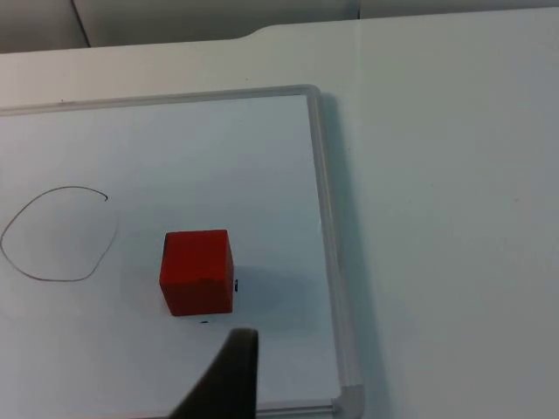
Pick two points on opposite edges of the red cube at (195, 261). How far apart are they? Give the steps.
Actual size ≈ 6.7 cm
Opposite edges: (194, 231), (198, 314)
Apparent size = √((198 − 194)² + (314 − 231)²) = 83 px
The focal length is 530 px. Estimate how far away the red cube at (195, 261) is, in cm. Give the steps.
Depth = focal length × actual size / apparent size = 530 × 6.7 / 83 = 42.8 cm
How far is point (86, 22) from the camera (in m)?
0.781
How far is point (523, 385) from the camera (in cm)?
38.6
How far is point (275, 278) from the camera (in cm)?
45.4
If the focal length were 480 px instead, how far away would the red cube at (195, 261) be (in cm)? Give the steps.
Depth = focal length × actual size / apparent size = 480 × 6.7 / 83 = 38.7 cm
